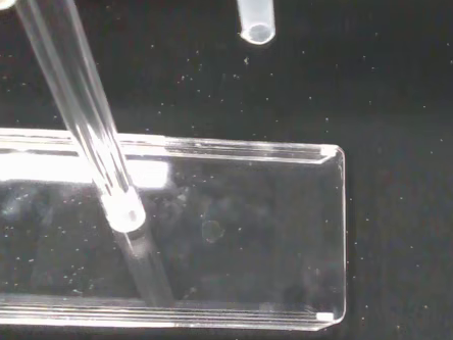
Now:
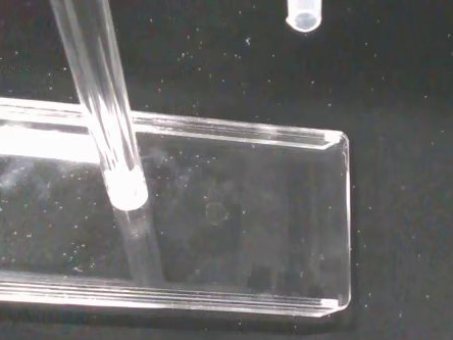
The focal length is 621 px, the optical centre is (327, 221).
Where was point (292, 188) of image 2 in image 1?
[288, 203]
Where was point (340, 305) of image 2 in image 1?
[335, 319]
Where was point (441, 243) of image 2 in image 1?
[439, 252]
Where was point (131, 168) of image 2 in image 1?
[125, 191]
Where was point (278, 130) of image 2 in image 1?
[274, 146]
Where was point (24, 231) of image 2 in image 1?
[27, 256]
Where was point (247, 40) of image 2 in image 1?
[245, 60]
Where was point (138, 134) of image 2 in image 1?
[135, 157]
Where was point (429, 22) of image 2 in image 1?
[427, 32]
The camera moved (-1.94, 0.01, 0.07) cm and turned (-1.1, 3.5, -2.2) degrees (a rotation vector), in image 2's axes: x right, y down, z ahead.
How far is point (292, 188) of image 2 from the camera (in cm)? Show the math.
Match in image 1: (288, 203)
Lens distortion: small
Without the rotation = (288, 203) rotated by (1.1, -3.5, 2.2) degrees = (251, 189)
Disparity in x = 251 - 292 = -41 px
Pixels from centre = 251 - 327 = -76 px
Depth = (focal length * move right - pixels from centre * move ahead) / disparity = (621 * (-1.94) - (-76) * 0.07) / (-41) = (-1204.74 - (-5.32)) / (-41) = -1199.42 / (-41) = 29.3 cm
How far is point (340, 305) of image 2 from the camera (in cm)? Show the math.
Match in image 1: (335, 319)
Lens distortion: small
Without the rotation = (335, 319) rotated by (1.1, -3.5, 2.2) degrees = (294, 306)
Disparity in x = 294 - 340 = -46 px
Pixels from centre = 294 - 327 = -33 px
Depth = (focal length * move right - pixels from centre * move ahead) / disparity = (621 * (-1.94) - (-33) * 0.07) / (-46) = (-1204.74 - (-2.31)) / (-46) = -1202.43 / (-46) = 26.1 cm
